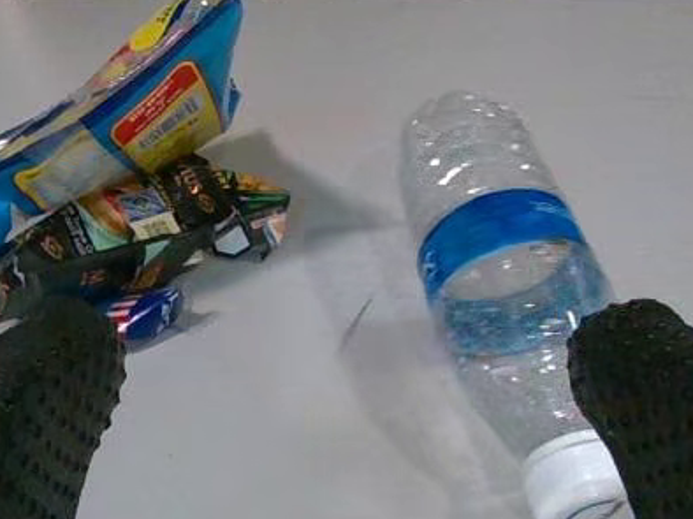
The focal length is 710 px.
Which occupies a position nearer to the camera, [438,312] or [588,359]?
[588,359]

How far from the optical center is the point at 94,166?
243 millimetres

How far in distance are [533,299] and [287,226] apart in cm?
13.3

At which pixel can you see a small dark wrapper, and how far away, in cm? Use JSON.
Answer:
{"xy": [122, 240], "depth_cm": 25.7}

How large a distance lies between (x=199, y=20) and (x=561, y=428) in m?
0.169

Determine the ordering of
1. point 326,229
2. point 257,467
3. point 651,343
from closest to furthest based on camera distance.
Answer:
point 651,343, point 257,467, point 326,229

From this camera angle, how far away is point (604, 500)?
161mm

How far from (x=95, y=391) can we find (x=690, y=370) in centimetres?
7.1

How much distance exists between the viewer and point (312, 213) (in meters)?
0.311

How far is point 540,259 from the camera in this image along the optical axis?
0.205m

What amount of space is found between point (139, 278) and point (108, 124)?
0.202 ft

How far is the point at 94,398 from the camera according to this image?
88mm

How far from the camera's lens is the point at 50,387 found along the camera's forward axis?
0.247 ft

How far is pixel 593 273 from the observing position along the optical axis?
208 mm

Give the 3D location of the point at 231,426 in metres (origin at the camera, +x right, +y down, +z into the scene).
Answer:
(-0.036, 0.052, 0.214)

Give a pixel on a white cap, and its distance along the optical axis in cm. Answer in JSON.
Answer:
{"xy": [583, 491], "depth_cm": 16.1}

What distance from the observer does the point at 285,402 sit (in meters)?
0.220

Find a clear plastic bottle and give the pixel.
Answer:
(500, 273)

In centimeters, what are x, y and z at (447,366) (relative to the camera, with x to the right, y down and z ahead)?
(3.2, 3.5, 22.7)

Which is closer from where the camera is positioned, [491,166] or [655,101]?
[491,166]
